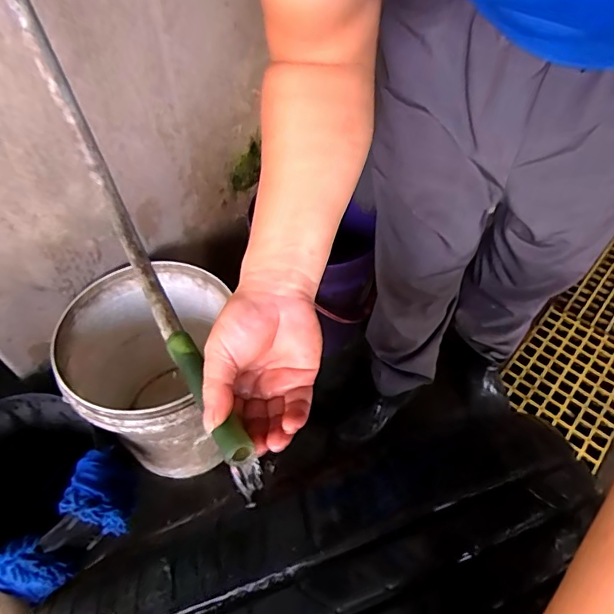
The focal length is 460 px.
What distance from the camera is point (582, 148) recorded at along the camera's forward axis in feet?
1.601

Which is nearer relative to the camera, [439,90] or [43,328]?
[439,90]

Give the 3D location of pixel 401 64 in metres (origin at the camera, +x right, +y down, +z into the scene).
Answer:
(0.100, -0.257, 0.481)

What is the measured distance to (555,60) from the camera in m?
0.404

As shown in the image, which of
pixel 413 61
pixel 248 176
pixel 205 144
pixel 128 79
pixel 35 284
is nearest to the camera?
pixel 413 61

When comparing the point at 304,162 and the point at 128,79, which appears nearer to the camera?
the point at 304,162

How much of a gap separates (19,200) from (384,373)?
0.696 m

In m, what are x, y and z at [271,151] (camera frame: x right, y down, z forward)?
(-0.030, -0.132, 0.391)

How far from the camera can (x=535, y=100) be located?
440 mm

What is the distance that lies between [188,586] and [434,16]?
0.516 meters

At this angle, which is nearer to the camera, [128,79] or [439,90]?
[439,90]

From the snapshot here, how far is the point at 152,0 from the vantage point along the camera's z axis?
25.47 inches

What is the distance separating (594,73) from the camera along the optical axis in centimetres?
41.5

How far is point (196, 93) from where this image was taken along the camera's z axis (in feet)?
2.582

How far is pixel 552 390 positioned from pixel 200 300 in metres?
0.872

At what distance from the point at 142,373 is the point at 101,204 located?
1.445 ft

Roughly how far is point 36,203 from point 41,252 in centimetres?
8.3

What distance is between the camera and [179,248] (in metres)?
0.958

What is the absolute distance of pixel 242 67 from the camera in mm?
833

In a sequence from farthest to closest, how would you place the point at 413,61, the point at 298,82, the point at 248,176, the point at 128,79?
the point at 248,176
the point at 128,79
the point at 413,61
the point at 298,82

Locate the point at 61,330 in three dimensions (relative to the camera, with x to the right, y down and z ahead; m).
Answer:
(-0.408, 0.039, 0.778)

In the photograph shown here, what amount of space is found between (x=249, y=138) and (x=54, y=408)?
2.090 ft

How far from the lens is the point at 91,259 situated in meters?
0.828
